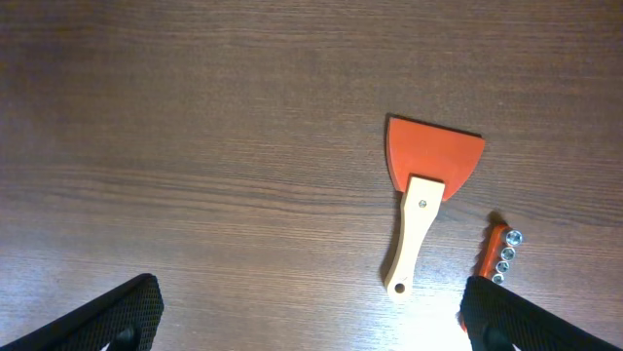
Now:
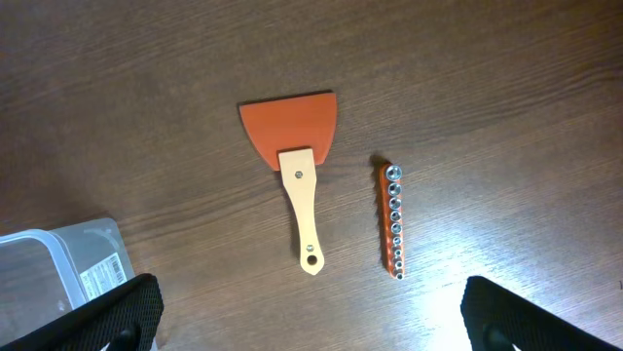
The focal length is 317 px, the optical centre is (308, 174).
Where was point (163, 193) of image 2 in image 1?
[282, 169]
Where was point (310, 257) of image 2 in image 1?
[398, 285]
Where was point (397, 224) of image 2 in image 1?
hidden
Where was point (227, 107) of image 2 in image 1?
[376, 113]
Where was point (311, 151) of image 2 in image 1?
[443, 186]
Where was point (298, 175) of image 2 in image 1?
[421, 204]
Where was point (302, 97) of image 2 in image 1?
[452, 132]
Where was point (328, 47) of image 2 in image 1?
[495, 94]
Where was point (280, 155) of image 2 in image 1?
[413, 179]
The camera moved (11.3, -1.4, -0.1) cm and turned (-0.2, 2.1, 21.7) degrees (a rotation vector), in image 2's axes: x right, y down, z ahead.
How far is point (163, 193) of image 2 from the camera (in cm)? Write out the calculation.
Match in image 1: (282, 169)
Lens distortion: small
With the camera's turn undone = (282, 169) rotated by (0.2, -2.1, -21.7) degrees = (270, 180)
Parallax in x = 270 - 163 = 107 px
Pixels from centre = 270 - 308 = -38 px
Depth = (focal length * move right - pixels from centre * move ahead) / parallax = (317 * 11.3 - (-38) * (-0.1)) / 107 = (3582.1 - 3.8) / 107 = 3578.3 / 107 = 33.4 cm
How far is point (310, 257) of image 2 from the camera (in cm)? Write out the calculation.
Match in image 1: (398, 285)
Lens distortion: small
With the camera's turn undone = (398, 285) rotated by (0.2, -2.1, -21.7) degrees = (420, 244)
Parallax in x = 420 - 310 = 110 px
Pixels from centre = 420 - 308 = 112 px
Depth = (focal length * move right - pixels from centre * move ahead) / parallax = (317 * 11.3 - 112 * (-0.1)) / 110 = (3582.1 - (-11.2)) / 110 = 3593.3 / 110 = 32.7 cm
